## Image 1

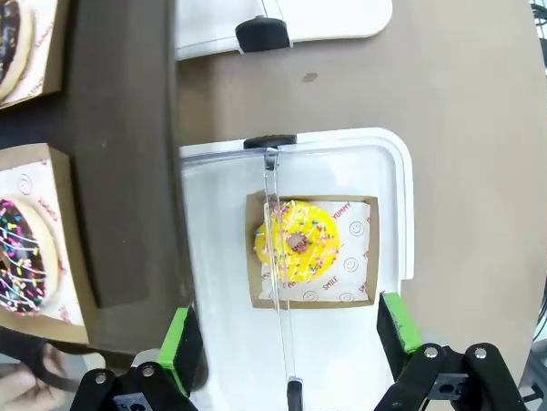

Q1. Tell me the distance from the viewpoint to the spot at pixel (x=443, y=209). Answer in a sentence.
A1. The spot at pixel (x=443, y=209) is at a depth of 37.6 centimetres.

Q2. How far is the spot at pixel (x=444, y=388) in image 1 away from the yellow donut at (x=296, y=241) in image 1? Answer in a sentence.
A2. The 3D distance between the spot at pixel (x=444, y=388) in image 1 and the yellow donut at (x=296, y=241) in image 1 comes to 27.5 centimetres.

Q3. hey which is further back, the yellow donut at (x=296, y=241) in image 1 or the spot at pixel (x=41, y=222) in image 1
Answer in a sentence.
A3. For the yellow donut at (x=296, y=241) in image 1 versus the spot at pixel (x=41, y=222) in image 1, the deeper object is the yellow donut at (x=296, y=241) in image 1.

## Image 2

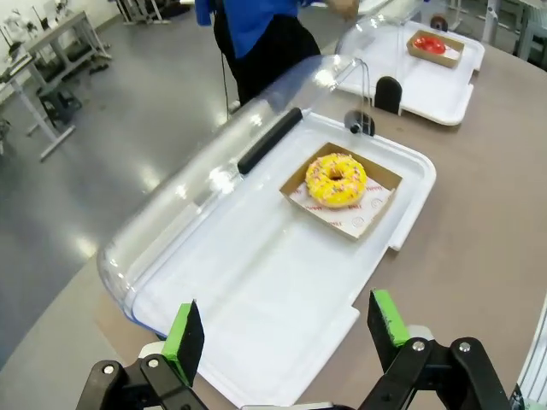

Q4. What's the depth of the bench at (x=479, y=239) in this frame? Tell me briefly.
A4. The bench at (x=479, y=239) sits 39.4 centimetres from the camera.

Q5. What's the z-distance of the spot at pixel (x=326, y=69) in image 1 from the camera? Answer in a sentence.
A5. The camera sees the spot at pixel (x=326, y=69) in image 1 at a depth of 36.1 centimetres.

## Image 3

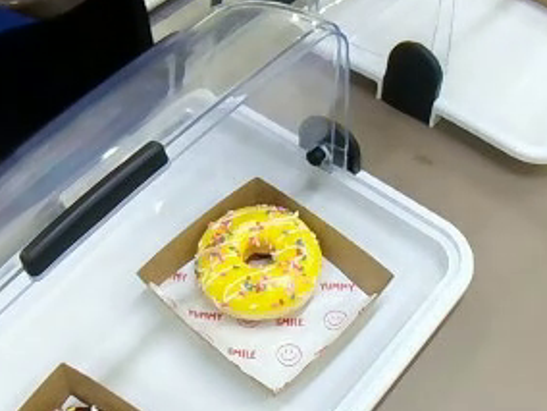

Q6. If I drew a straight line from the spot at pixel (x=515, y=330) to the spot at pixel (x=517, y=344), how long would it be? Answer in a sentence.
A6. Measured in 3D, the distance from the spot at pixel (x=515, y=330) to the spot at pixel (x=517, y=344) is 1.2 centimetres.

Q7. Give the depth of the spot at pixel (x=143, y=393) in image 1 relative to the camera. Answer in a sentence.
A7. The depth of the spot at pixel (x=143, y=393) in image 1 is 8.2 centimetres.

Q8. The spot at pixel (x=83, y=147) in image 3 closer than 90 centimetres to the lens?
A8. yes

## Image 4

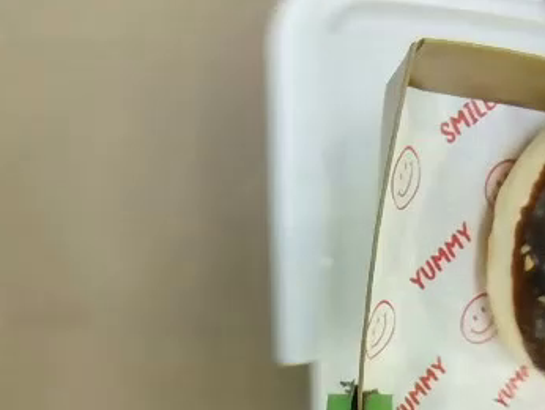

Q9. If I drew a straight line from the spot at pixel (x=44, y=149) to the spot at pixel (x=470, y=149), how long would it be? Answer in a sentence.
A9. The straight-line distance between the spot at pixel (x=44, y=149) and the spot at pixel (x=470, y=149) is 19.3 centimetres.

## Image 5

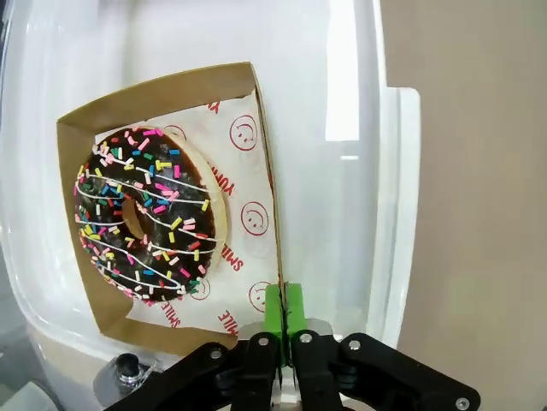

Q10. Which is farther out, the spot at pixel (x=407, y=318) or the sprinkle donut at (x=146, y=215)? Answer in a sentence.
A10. Of the pair the spot at pixel (x=407, y=318) and the sprinkle donut at (x=146, y=215), the one farther out is the spot at pixel (x=407, y=318).

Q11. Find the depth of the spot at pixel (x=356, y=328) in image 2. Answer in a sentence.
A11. As far as I can tell, the spot at pixel (x=356, y=328) in image 2 is 36.3 centimetres from the camera.

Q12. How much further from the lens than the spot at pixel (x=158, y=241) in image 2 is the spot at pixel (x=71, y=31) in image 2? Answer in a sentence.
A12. Along the depth axis, the spot at pixel (x=71, y=31) in image 2 lies beyond the spot at pixel (x=158, y=241) in image 2 by 321.9 centimetres.

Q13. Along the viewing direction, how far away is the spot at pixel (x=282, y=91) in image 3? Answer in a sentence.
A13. The spot at pixel (x=282, y=91) in image 3 appears at a camera distance of 47.2 centimetres.

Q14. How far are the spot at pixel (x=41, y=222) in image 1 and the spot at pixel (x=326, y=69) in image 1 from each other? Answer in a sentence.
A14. The spot at pixel (x=326, y=69) in image 1 lies at a distance from the spot at pixel (x=41, y=222) in image 1 of about 32.9 centimetres.

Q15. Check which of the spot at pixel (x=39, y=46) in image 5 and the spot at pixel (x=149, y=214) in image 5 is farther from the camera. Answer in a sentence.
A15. Of the spot at pixel (x=39, y=46) in image 5 and the spot at pixel (x=149, y=214) in image 5, the more remote from the camera is the spot at pixel (x=39, y=46) in image 5.

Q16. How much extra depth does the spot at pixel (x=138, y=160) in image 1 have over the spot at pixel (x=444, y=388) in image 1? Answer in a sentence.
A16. The camera's distance to the spot at pixel (x=138, y=160) in image 1 is greater than its distance to the spot at pixel (x=444, y=388) in image 1 by 10.9 centimetres.

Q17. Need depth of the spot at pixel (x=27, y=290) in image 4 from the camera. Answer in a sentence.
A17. The spot at pixel (x=27, y=290) in image 4 has a depth from the camera of 26.0 centimetres.

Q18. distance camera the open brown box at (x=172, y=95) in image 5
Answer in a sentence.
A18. From the lens, the open brown box at (x=172, y=95) in image 5 is about 14.4 centimetres away.

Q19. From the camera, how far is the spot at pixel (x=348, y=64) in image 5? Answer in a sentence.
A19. Along the camera's viewing axis, the spot at pixel (x=348, y=64) in image 5 is 14.2 centimetres out.

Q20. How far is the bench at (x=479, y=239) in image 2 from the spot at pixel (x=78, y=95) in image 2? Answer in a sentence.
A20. Between the bench at (x=479, y=239) in image 2 and the spot at pixel (x=78, y=95) in image 2, the distance is 387.1 centimetres.

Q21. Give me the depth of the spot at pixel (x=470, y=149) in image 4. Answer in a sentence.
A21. The spot at pixel (x=470, y=149) in image 4 appears at a camera distance of 15.9 centimetres.

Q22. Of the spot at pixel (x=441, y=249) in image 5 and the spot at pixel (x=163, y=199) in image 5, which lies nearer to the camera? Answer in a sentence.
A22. Looking at the spot at pixel (x=441, y=249) in image 5 and the spot at pixel (x=163, y=199) in image 5, the camera sits closer to the spot at pixel (x=163, y=199) in image 5.

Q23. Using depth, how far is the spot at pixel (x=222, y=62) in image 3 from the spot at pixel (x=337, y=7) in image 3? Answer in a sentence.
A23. From the spot at pixel (x=222, y=62) in image 3 to the spot at pixel (x=337, y=7) in image 3 it is 25.1 centimetres.

